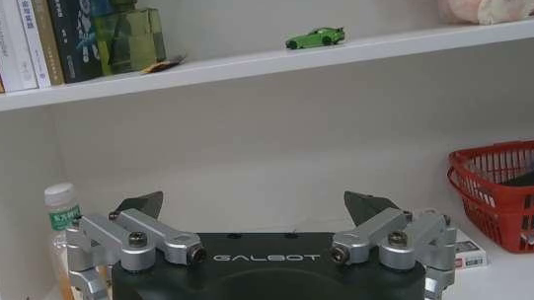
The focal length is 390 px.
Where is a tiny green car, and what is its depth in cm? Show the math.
Location: (315, 38)
Opposite edges: (285, 42), (344, 34)
Span in the image = √((344 - 285)² + (42 - 34)²) = 60 px
Real span ≈ 8.0 cm
Distance from the camera = focal length × real span / span in the image = 390 × 8.0 / 60 = 52.0 cm
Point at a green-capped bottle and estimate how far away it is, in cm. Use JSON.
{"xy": [64, 213], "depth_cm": 54.2}
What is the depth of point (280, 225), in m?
0.76
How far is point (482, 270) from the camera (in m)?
0.55
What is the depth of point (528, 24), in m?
0.44
